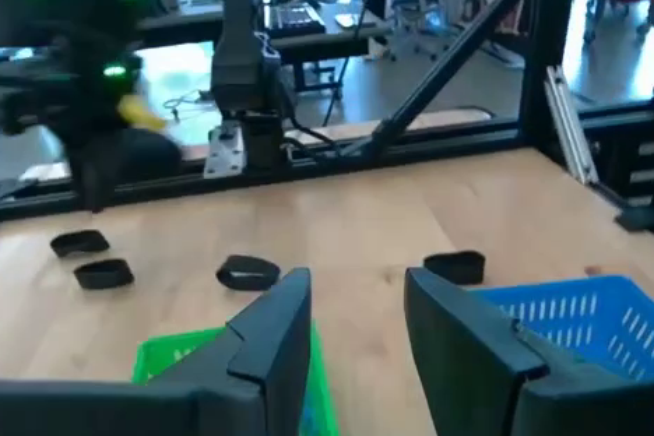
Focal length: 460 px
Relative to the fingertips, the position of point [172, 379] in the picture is lower.
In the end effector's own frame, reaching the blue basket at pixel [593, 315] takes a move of 17.6 centimeters right, 11.2 centimeters down and 16.9 centimeters forward.
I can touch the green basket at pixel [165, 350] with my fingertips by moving 10.8 centimeters left, 12.2 centimeters down and 14.3 centimeters forward.
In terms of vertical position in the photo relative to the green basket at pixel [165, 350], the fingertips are further up.
